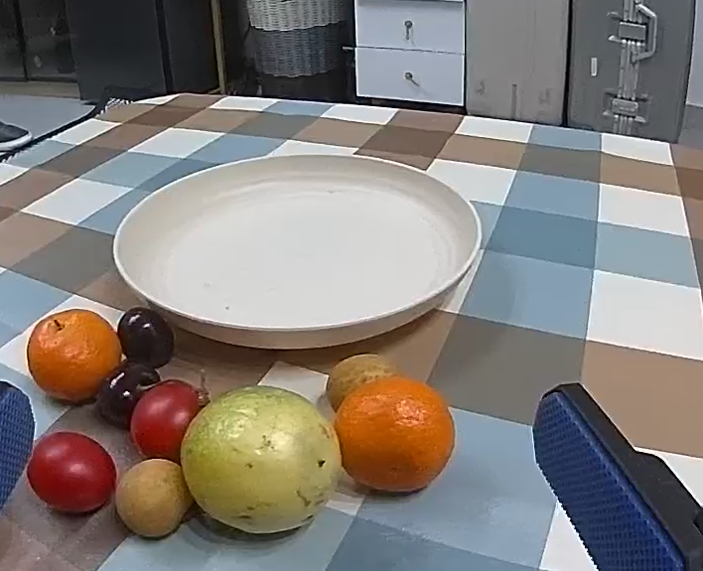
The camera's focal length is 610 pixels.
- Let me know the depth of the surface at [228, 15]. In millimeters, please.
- 2265mm
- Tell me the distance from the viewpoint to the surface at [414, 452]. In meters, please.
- 0.21m
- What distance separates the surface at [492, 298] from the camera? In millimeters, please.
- 339mm
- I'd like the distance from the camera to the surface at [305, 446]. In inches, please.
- 8in
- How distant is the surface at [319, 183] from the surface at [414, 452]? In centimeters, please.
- 27cm
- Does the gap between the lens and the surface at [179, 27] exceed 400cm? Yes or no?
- No
